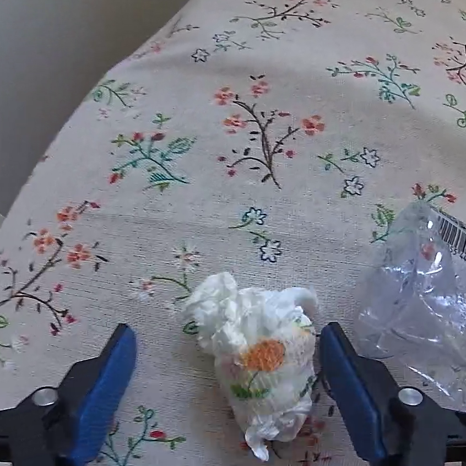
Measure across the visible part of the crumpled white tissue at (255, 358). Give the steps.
Real size: about 3.3 cm
Edge pixels: (217, 378), (312, 331)
Size in pixels = sqrt((312 - 217)^2 + (378 - 331)^2) = 106 px
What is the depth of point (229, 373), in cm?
9.9
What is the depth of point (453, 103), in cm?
14.5
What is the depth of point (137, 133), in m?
0.150
